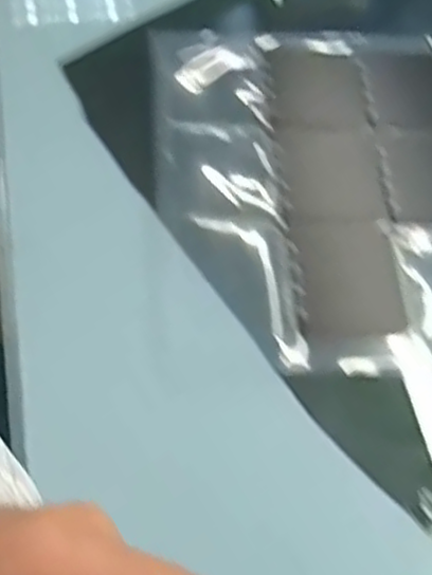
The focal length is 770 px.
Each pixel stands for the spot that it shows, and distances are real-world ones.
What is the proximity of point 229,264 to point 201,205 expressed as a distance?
0.108 feet

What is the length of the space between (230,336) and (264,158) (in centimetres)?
9.7

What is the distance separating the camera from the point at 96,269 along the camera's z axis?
355 mm

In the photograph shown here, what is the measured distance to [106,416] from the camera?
33.4 centimetres

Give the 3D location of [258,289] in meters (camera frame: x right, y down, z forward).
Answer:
(0.019, 0.000, 0.349)

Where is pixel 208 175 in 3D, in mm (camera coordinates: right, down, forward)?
(-4, -54, 372)

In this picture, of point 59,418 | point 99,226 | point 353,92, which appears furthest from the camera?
point 353,92

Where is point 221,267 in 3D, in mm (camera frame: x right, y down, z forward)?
(2, -9, 354)

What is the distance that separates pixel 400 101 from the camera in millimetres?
419

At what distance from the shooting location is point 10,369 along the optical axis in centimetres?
32.8

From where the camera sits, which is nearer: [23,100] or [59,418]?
[59,418]

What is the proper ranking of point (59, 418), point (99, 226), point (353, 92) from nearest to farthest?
point (59, 418) → point (99, 226) → point (353, 92)

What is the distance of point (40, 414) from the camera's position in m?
0.326

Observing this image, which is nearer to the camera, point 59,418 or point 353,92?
point 59,418

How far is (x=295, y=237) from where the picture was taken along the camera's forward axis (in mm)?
371

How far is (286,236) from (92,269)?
0.304 ft

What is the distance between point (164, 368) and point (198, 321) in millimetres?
26

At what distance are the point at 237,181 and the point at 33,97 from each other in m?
0.115

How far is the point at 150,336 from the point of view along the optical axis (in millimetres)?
347

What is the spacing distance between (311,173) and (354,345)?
0.295 ft

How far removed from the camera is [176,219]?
1.189ft

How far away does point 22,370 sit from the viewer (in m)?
0.329
